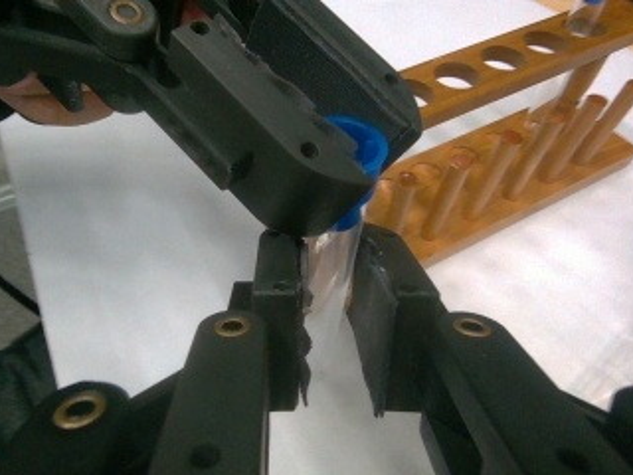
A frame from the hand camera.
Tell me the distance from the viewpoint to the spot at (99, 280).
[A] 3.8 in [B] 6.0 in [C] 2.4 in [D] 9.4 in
[D] 9.4 in
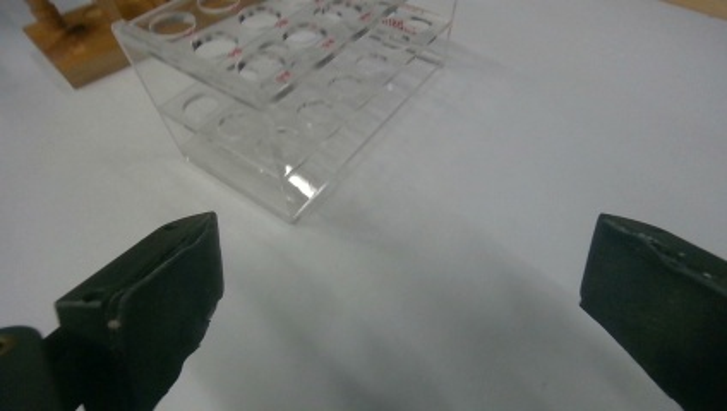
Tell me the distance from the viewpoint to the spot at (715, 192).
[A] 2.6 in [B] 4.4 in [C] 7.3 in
[C] 7.3 in
